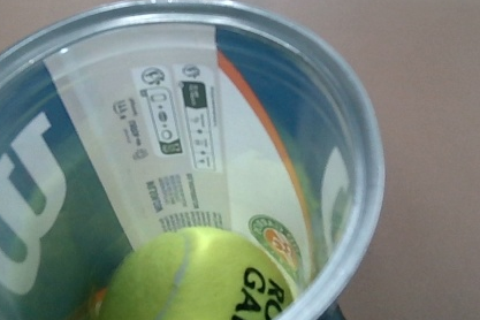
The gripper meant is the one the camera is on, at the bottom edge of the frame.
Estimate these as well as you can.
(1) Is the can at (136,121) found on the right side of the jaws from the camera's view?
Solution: no
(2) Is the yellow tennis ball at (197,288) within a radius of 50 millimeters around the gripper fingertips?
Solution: yes
